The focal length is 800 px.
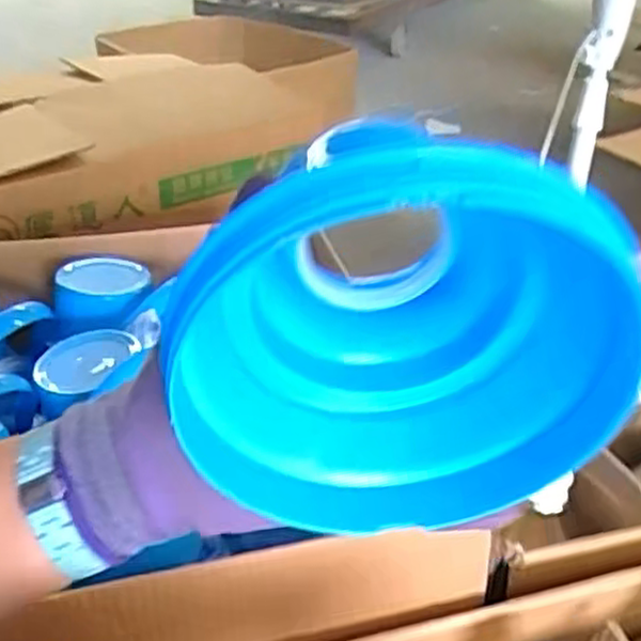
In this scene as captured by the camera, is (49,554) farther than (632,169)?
No

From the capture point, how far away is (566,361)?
0.29 meters

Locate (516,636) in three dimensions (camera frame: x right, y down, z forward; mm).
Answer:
(148, 238, 599)

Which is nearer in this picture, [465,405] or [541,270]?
[541,270]

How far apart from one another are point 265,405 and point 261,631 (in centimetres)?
31.2

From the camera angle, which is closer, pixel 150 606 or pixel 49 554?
pixel 49 554

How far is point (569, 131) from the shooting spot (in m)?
1.41

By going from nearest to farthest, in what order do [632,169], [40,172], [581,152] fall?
1. [40,172]
2. [581,152]
3. [632,169]

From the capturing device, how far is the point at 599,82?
134.3 centimetres

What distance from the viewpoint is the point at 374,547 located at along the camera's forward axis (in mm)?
532

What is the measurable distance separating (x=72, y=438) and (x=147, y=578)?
0.23 m

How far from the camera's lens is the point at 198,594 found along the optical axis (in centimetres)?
52.3

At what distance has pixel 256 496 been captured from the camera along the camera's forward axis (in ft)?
0.93

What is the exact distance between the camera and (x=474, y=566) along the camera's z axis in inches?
22.60

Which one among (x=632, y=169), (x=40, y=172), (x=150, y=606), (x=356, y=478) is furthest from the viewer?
(x=632, y=169)

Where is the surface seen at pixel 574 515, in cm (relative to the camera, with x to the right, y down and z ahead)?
(25.2, 19.3, 79.0)

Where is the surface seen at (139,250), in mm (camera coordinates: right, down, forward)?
(-227, -87, 1003)

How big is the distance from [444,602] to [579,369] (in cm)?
35.1

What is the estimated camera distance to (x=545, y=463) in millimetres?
290

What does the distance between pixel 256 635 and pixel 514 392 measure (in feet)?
1.09

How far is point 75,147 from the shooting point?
1.18 m

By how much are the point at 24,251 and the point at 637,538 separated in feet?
2.39

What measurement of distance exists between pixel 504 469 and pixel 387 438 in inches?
1.84
